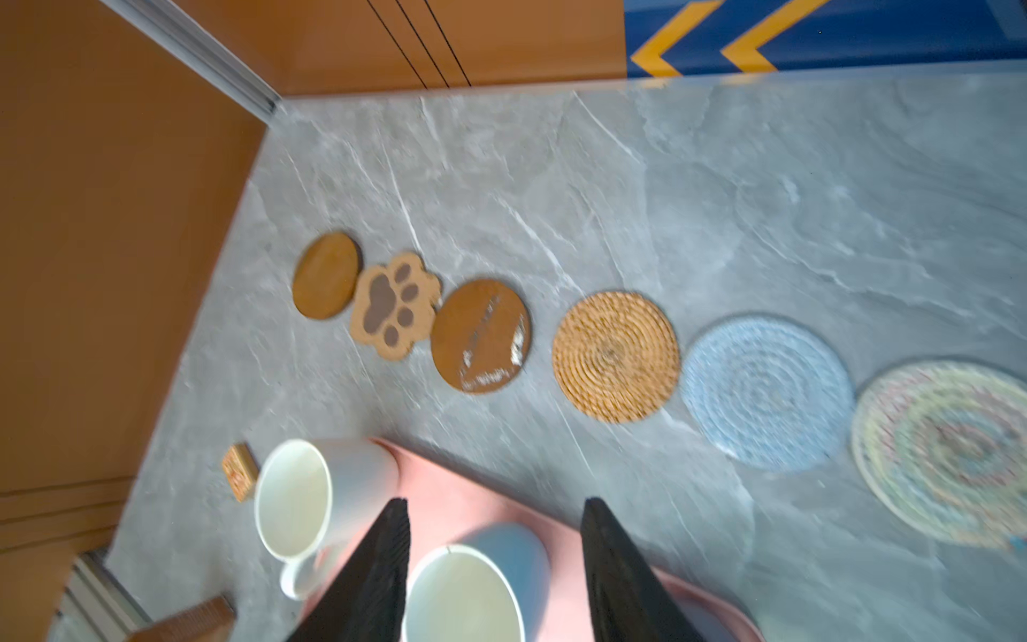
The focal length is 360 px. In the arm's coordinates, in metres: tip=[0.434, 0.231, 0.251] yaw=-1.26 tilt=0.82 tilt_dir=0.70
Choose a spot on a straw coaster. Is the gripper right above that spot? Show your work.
Straw coaster: pixel (615, 344)
Where the gripper would land: (601, 448)
Offset right in the picture: about 0.019 m
Offset up in the picture: about 0.082 m
Picture right, in the arm's axes = (cos(yaw), sin(yaw)) = (cos(-1.26), sin(-1.26)) = (0.306, -0.952)
Picture up, in the arm's axes = (-sin(yaw), cos(yaw)) = (0.952, 0.306)
Move = offset right * picture right + offset up * picture up = 0.019 * (0.306, -0.952) + 0.082 * (0.952, 0.306) = (0.084, 0.007) m
New position = tip + move = (0.434, 0.231) + (0.084, 0.007) = (0.518, 0.238) m
Distance to move = sqrt(0.084^2 + 0.007^2) = 0.084 m
Lined up (within 0.02 m)? 0.084 >= 0.02, so no
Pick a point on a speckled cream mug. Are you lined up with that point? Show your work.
Speckled cream mug: pixel (347, 487)
Where the gripper would land: (601, 448)
Offset right in the picture: about -0.192 m
Offset up in the picture: about -0.026 m
Picture right, in the arm's axes = (cos(yaw), sin(yaw)) = (cos(-1.26), sin(-1.26)) = (0.306, -0.952)
Picture up, in the arm's axes = (-sin(yaw), cos(yaw)) = (0.952, 0.306)
Move = offset right * picture right + offset up * picture up = -0.192 * (0.306, -0.952) + (-0.026) * (0.952, 0.306) = (-0.084, 0.175) m
New position = tip + move = (0.434, 0.231) + (-0.084, 0.175) = (0.350, 0.406) m
Distance to move = sqrt((-0.084)^2 + 0.175^2) = 0.194 m
Lined up (within 0.02 m)? 0.194 >= 0.02, so no
